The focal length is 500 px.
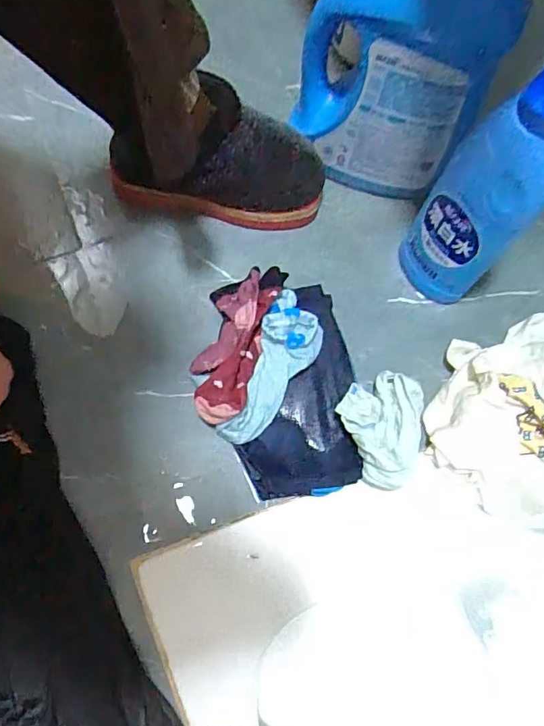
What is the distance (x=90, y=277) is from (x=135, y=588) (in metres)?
0.362

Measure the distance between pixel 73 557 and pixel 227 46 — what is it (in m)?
0.702

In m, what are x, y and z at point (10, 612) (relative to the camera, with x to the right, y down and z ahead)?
(-0.267, 0.253, 0.439)

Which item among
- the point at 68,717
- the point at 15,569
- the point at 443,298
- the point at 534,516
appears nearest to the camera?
the point at 68,717

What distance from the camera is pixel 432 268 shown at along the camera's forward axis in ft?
1.844

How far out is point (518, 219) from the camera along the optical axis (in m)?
0.489

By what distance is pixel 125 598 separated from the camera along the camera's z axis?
45.5 centimetres

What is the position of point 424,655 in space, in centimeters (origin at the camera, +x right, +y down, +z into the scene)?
(18.2, 35.4, 57.7)

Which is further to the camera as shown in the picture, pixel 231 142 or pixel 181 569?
pixel 231 142

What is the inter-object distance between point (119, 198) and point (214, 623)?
480 millimetres

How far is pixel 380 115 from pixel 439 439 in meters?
0.315

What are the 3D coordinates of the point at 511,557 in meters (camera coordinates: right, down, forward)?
(0.309, 0.262, 0.672)

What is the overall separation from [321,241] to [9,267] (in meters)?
0.365

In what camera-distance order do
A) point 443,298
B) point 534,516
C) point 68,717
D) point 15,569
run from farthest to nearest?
point 443,298
point 534,516
point 15,569
point 68,717

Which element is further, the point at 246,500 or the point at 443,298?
the point at 443,298

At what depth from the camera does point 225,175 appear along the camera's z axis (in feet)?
1.874

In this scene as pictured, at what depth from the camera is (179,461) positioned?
0.511 metres

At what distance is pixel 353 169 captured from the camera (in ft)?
2.014

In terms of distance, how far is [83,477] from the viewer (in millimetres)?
494

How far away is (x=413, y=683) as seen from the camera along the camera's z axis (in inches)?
21.72

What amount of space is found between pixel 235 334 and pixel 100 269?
0.197 metres

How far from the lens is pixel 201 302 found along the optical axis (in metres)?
0.573
